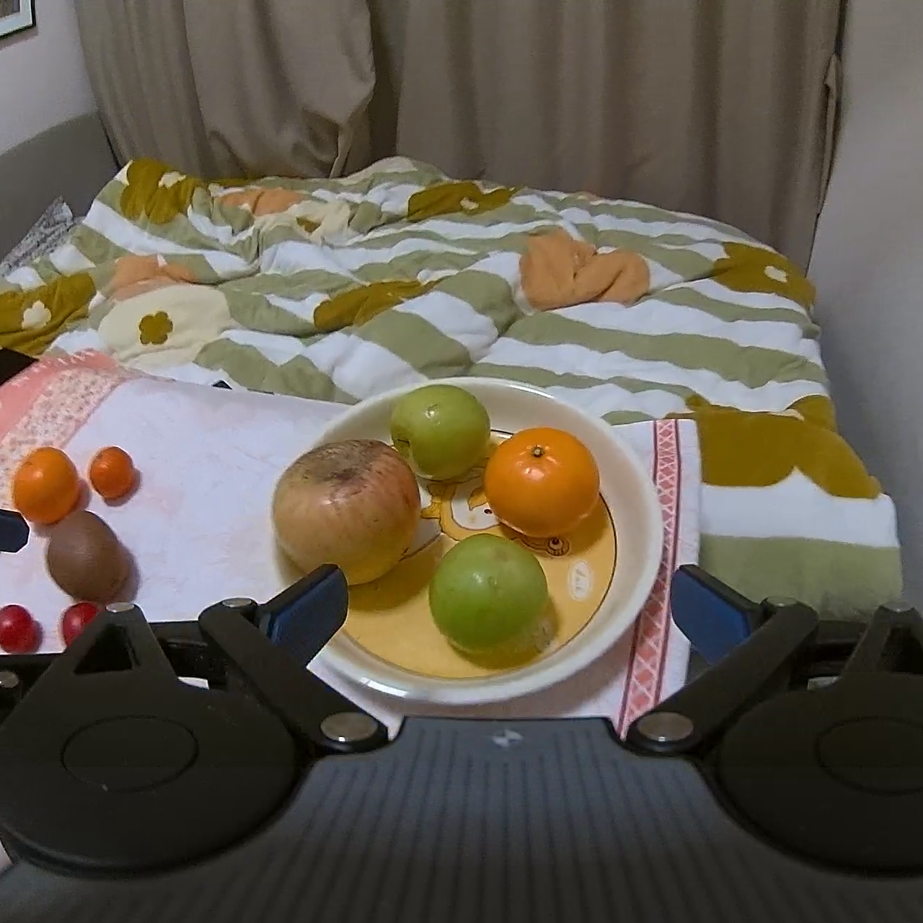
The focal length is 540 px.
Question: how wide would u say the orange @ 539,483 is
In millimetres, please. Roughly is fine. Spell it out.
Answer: fifty-six millimetres

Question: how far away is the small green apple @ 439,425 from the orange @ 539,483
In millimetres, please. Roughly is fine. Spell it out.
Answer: sixty-four millimetres

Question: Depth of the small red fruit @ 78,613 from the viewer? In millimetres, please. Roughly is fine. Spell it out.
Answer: two hundred sixteen millimetres

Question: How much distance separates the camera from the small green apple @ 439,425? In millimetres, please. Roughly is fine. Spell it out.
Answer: two hundred eighty-four millimetres

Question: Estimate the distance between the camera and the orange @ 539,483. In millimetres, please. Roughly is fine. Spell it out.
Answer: two hundred fifty-eight millimetres

